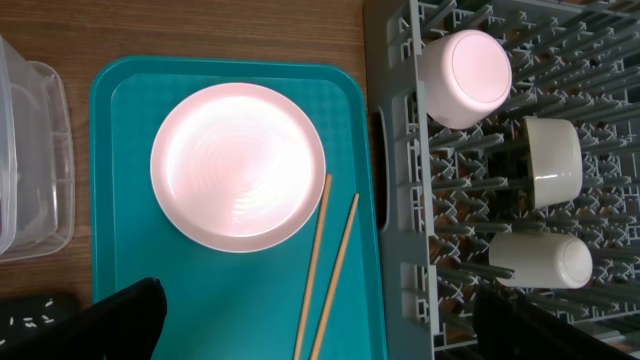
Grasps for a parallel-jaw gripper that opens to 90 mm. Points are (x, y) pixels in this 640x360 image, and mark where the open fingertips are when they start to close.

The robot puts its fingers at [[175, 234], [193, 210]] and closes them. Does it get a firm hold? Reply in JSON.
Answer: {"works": true}

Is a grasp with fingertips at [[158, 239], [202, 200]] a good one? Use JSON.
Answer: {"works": true}

